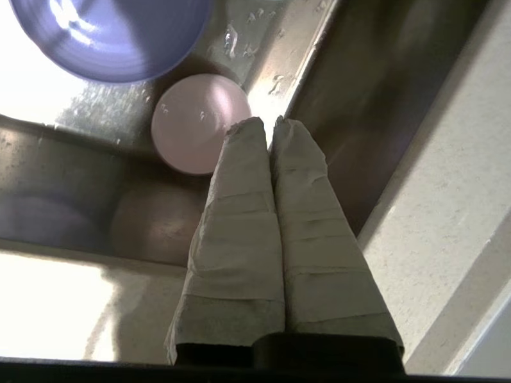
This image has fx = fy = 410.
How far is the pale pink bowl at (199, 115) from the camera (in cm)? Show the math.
Actual span ≈ 12.2 cm
Endpoints: (167, 163), (225, 77)
Span in pixels = sqrt((225 - 167)^2 + (163 - 77)^2) = 104 px
Depth = focal length * actual span / span in pixels = 410 * 12.2 / 104 = 48.1 cm
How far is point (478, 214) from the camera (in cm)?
39.9
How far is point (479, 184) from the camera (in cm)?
39.2
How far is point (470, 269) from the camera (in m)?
0.413
